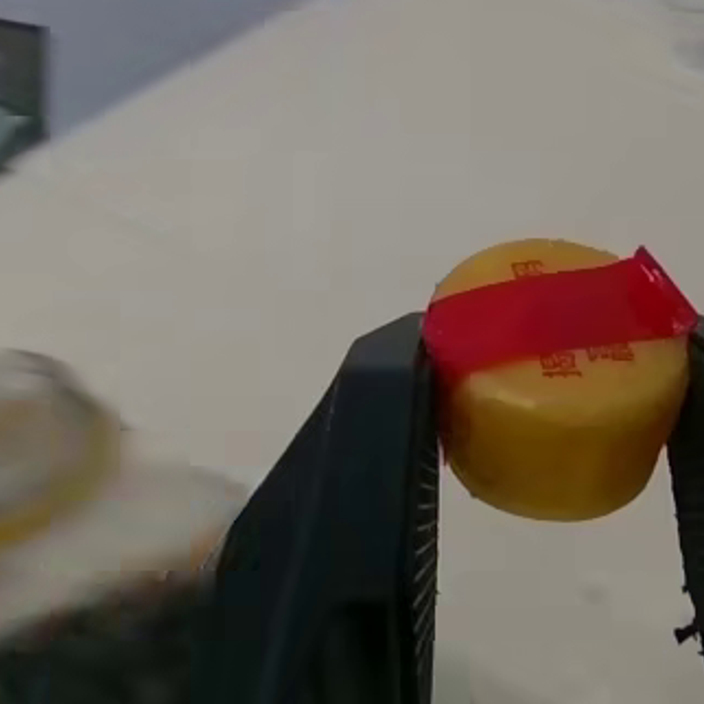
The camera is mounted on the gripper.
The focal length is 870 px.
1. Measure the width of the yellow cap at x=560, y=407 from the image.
0.024 meters
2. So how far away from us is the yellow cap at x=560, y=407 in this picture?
0.079 meters
